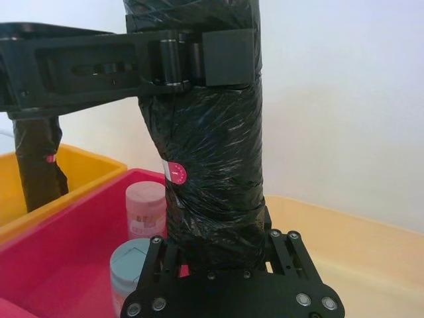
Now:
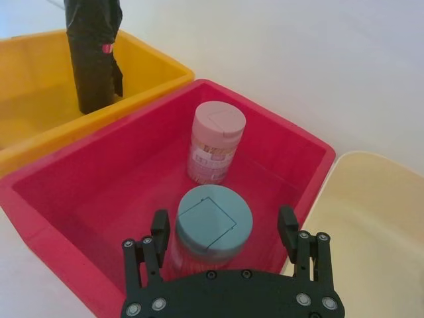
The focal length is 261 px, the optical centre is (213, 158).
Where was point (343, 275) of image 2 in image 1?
hidden
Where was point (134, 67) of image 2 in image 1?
[77, 170]
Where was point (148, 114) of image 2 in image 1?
[87, 201]
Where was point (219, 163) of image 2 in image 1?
[153, 229]
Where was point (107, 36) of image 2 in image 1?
[50, 149]
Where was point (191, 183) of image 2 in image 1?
hidden
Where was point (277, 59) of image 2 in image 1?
hidden
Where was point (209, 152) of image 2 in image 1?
[142, 221]
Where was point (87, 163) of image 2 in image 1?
[35, 250]
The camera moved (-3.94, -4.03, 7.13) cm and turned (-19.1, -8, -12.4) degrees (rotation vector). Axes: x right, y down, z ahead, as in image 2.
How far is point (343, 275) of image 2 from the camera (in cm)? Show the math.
In image 1: hidden, so can't triangulate
Estimated depth ≈ 25.1 cm
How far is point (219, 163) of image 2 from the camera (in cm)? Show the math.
In image 1: (153, 229)
Lens distortion: small
Without the rotation = (153, 229) rotated by (19.1, 8, 12.4) degrees = (188, 130)
Shift in y = 130 - 163 = -33 px
Pixels from centre = 130 - 158 = -28 px
Depth = (focal length × move down - pixels from centre × move ahead) / shift = (261 × (-4.03) - (-28) × 7.13) / (-33) = (-1051.83 - (-199.64)) / (-33) = -852.19 / (-33) = 25.8 cm
